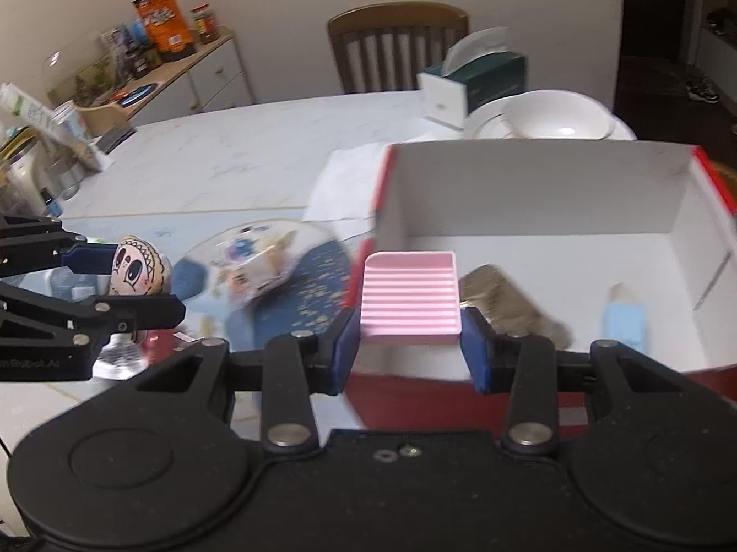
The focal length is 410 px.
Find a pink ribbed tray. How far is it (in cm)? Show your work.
Pixel: (409, 290)
Opposite edges: (362, 297), (458, 297)
Size in the image = 458 − 362 = 96 px
Physical size ≈ 3.8 cm
Depth = focal length × physical size ÷ size in the image = 410 × 3.8 ÷ 96 = 16.2 cm
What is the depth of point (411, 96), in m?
0.66
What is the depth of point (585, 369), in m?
0.09
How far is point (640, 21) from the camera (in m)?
2.32
